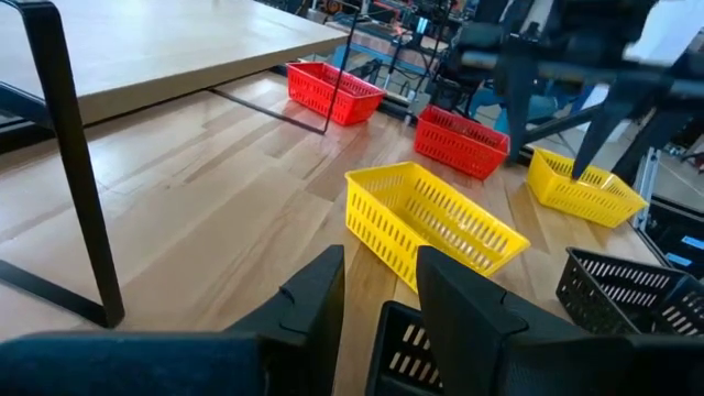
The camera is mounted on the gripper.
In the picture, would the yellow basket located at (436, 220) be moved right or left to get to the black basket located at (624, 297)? Right
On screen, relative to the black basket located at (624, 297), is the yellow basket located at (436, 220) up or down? Up
